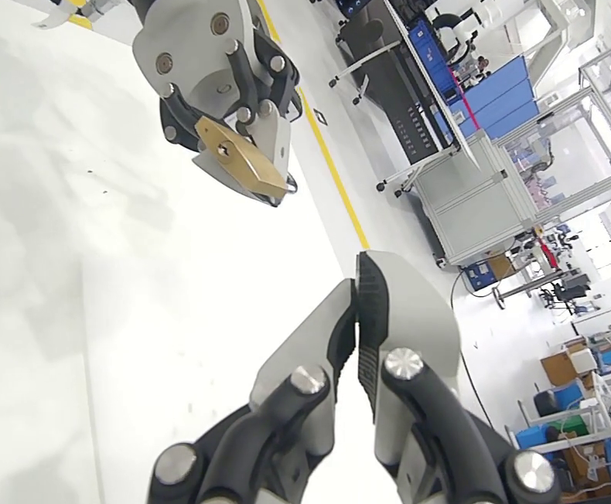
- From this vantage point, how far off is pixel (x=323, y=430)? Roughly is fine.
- approximately 9 cm
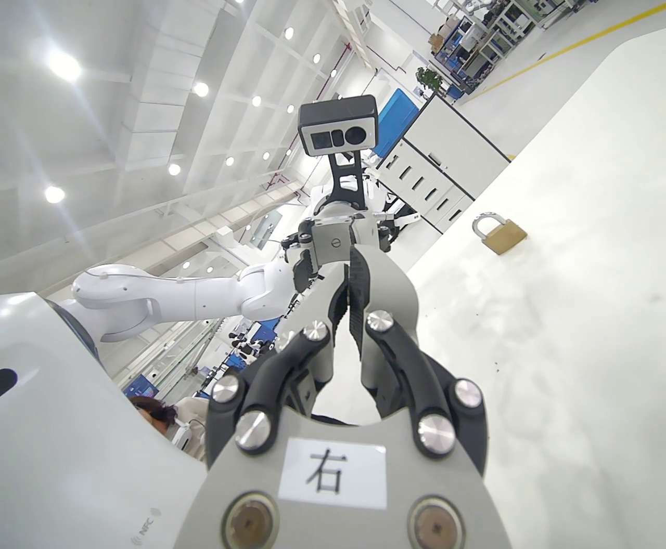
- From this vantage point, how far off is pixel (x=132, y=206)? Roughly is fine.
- approximately 391 cm
